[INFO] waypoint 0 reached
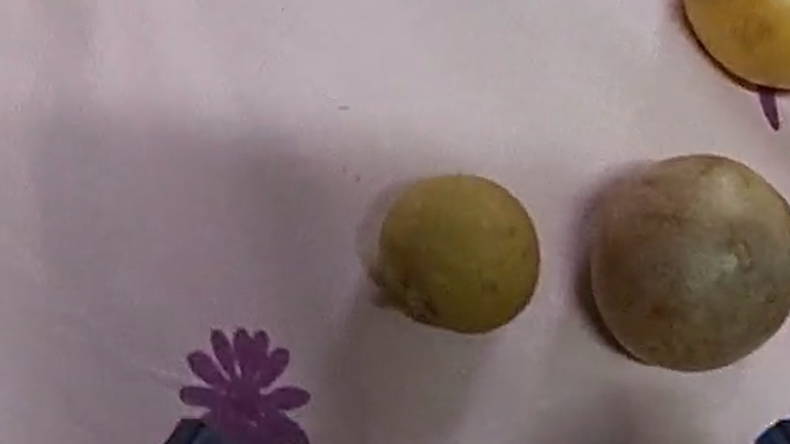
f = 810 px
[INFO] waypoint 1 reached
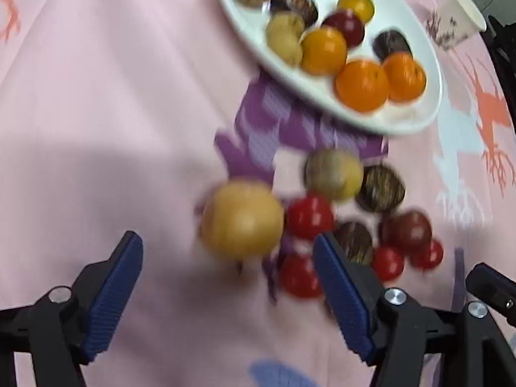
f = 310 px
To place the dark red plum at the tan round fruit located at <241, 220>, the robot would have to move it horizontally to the left in the image.
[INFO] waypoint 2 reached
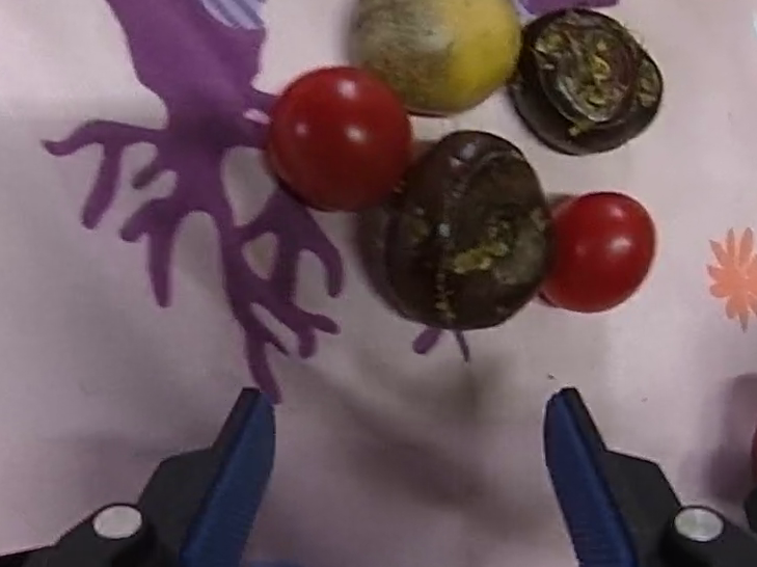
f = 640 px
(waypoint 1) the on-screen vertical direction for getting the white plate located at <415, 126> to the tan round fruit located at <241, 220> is down
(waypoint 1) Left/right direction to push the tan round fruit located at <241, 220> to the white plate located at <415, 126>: right.
